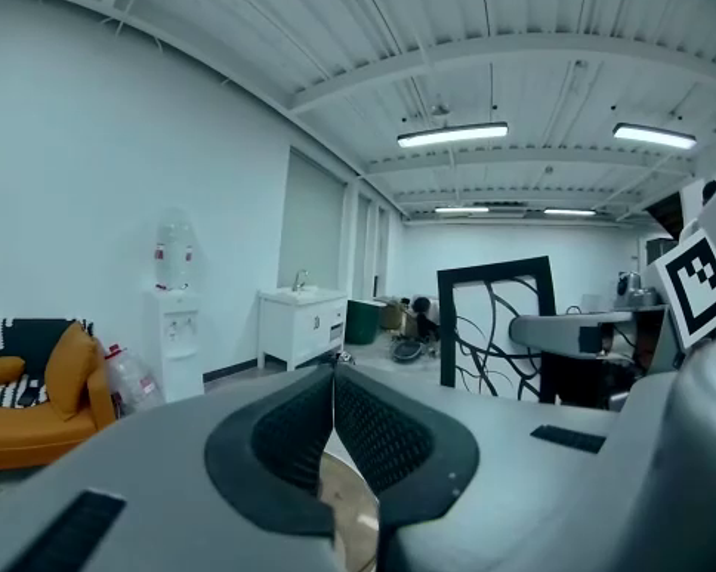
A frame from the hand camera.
Input: camera to the surface at 326,188 distance pls
(in metres)
Output: 3.20m
Input: Estimate the distance between the camera and the surface at 308,104. (in metres)
Output: 1.81m
Input: Which of the two, the surface at 419,172 or the surface at 145,268, is further from the camera?
Output: the surface at 419,172
Input: At what distance from the camera does the surface at 281,308 appear? (in metres)
Output: 2.06m
Input: Figure out whether the surface at 364,104 or the surface at 173,167 is nearer the camera.
Output: the surface at 173,167
